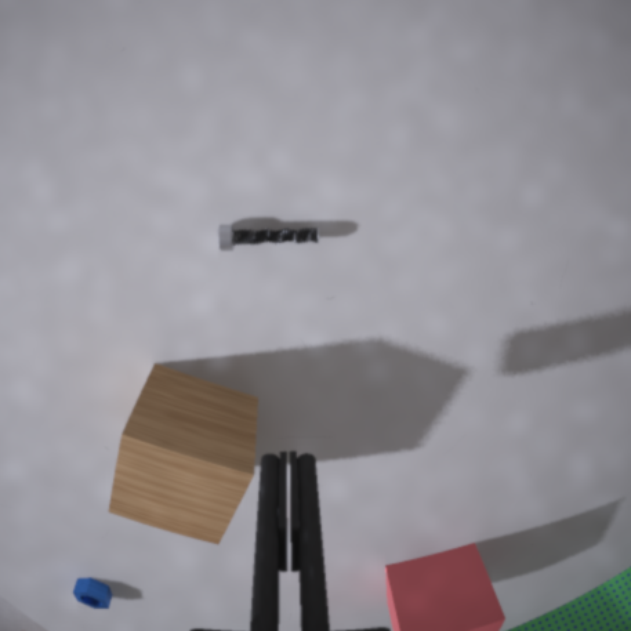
Question: does the gripper need to shift right to line up with point (410, 195)
True or false?
Answer: True

Question: Which way is the bolt near (263, 236) from the fingertips, left or right, and how far? (Unit: inches)
Answer: 0.3 inches to the left

Question: Is the nut near (93, 590) rightward of where the gripper currently is? True or false?
Answer: False

Question: Suppose you drive the end effector forward by 2 inches. Would you still come up short of the block near (443, 594)? True or false?
Answer: False

Question: How far am I from the cube near (185, 456), measured at the fingertips? (Unit: inches)
Answer: 1.3 inches

Question: What move in the gripper's own frame would carry the fingertips to point (54, 50)? (Unit: inches)
Answer: 3.3 inches to the left, 5.5 inches up, 1.8 inches forward

Question: Distance from the jaw tips to the nut near (93, 590) along the approach axis? (Unit: inches)
Answer: 1.6 inches

Question: Measured only along the gripper's pointing direction, how far away from the fingertips is the bolt near (263, 236)? (Unit: inches)
Answer: 1.7 inches

